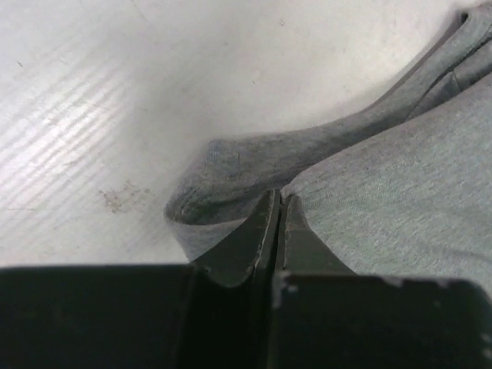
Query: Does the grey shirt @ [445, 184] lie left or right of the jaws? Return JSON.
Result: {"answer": "right"}
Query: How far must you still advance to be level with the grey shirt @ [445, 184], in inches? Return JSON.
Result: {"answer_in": 1.4}
